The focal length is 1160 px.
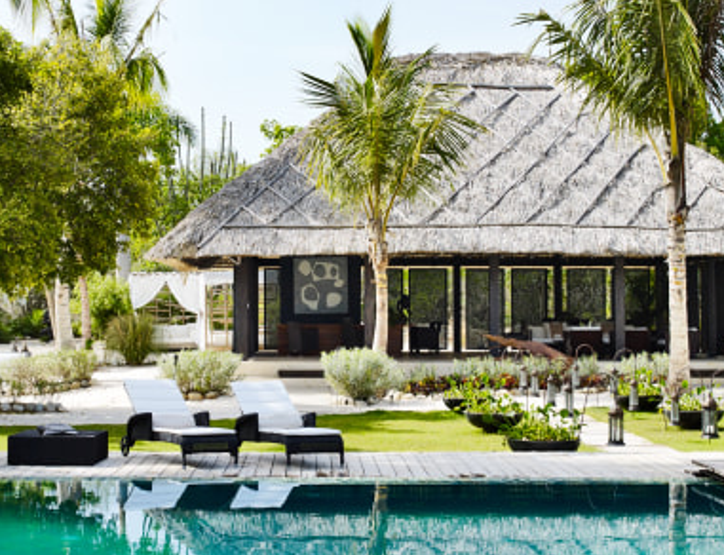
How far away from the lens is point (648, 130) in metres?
15.0

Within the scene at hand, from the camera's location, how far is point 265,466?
33.4 ft

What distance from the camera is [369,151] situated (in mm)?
16492

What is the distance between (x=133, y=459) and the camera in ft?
34.8

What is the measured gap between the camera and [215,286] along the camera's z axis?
29.8 meters

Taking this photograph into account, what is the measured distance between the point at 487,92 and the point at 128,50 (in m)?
7.63

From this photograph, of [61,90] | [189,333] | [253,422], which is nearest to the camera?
[253,422]

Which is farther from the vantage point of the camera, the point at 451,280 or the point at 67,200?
the point at 451,280

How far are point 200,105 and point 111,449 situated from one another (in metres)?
36.8

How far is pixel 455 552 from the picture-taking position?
25.0ft

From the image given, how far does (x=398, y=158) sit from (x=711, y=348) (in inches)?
367

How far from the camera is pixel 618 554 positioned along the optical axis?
7.62 m

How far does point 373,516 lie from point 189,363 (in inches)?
327

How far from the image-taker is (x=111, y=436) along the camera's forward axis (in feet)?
41.0

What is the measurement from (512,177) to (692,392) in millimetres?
8209

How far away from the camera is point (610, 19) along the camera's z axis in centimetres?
1449

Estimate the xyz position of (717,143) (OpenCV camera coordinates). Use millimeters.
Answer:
(11001, -4167, 37085)

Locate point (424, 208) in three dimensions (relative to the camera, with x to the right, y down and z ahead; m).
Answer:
(1.13, -1.26, 21.25)

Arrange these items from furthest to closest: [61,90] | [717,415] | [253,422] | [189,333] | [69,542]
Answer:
[189,333], [61,90], [717,415], [253,422], [69,542]

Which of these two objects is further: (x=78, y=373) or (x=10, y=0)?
(x=78, y=373)

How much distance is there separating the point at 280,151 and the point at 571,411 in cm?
1181

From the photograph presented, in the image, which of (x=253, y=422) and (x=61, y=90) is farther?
(x=61, y=90)

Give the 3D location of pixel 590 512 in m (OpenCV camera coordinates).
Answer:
(1.67, 1.73, 8.69)
